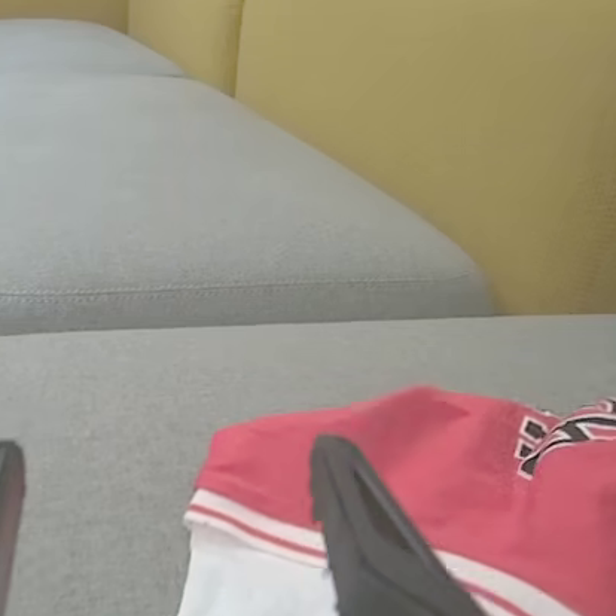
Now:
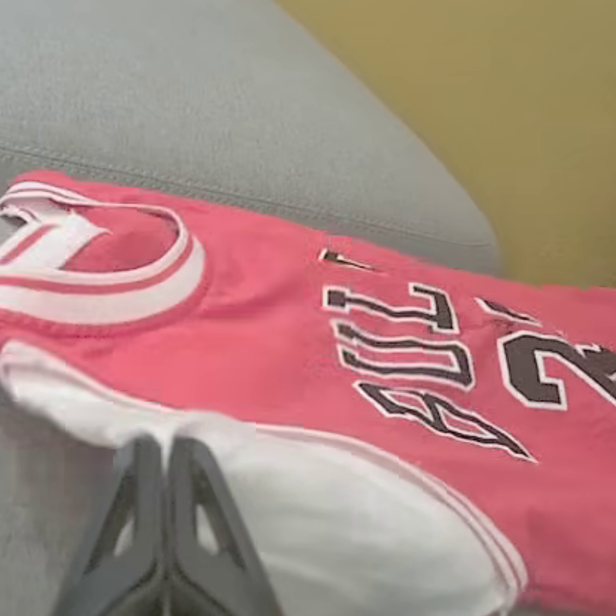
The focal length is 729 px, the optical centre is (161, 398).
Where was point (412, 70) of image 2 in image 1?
[384, 144]
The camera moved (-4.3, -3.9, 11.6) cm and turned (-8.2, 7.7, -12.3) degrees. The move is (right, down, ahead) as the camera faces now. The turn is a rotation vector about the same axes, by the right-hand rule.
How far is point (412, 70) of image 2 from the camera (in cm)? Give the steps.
Same point in image 1: (384, 144)
Lens distortion: small
With the camera's turn undone = (384, 144) rotated by (8.2, -7.7, 12.3) degrees = (351, 78)
Parallax in x = 351 − 412 = -61 px
Pixels from centre = 351 − 161 = 190 px
Depth = (focal length × move right − pixels from centre × move ahead) / parallax = (729 × (-4.3) − 190 × 11.6) / (-61) = (-3134.7 − 2204) / (-61) = -5338.7 / (-61) = 87.5 cm
